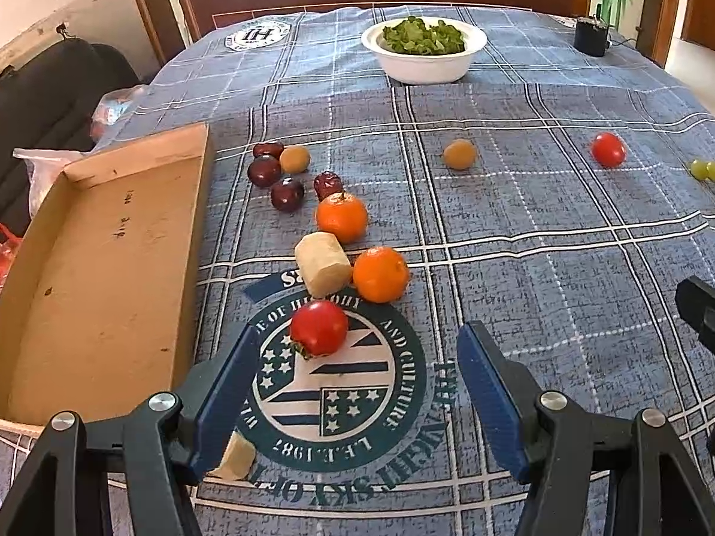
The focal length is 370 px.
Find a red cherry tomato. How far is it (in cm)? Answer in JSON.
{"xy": [317, 326], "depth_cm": 19.4}
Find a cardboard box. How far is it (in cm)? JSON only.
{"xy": [91, 329], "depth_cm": 22.4}
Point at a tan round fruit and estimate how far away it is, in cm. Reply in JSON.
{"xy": [293, 158], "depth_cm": 31.0}
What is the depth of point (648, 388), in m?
0.154
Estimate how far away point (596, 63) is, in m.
0.429
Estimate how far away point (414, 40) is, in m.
0.389
